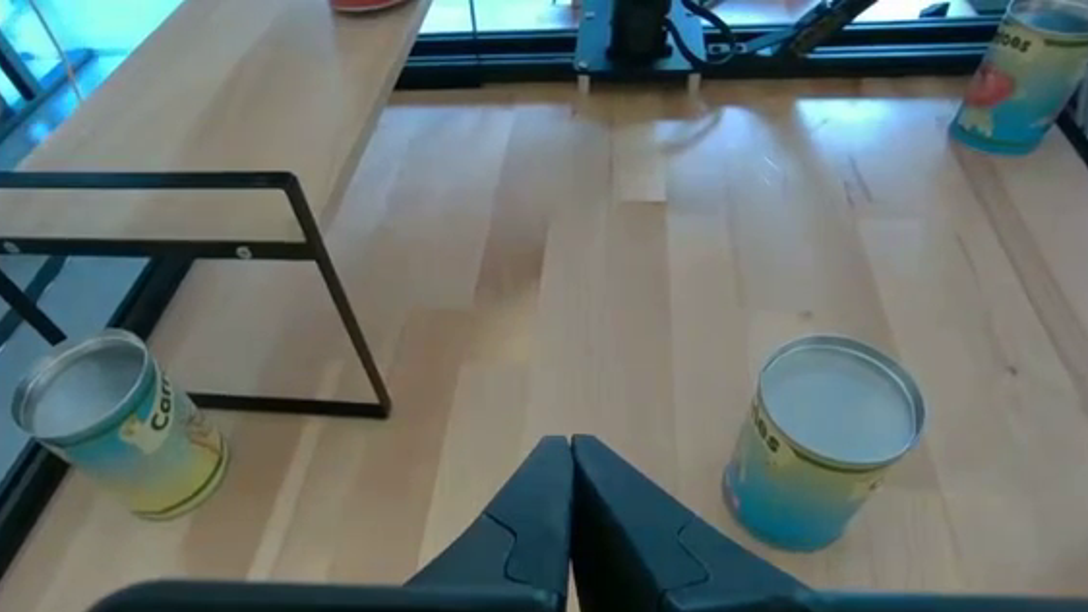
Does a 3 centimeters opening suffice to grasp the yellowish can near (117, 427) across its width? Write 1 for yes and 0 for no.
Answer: 0
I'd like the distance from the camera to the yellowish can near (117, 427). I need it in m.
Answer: 0.308 meters.
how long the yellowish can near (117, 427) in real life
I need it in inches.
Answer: Roughly 4.5 inches.
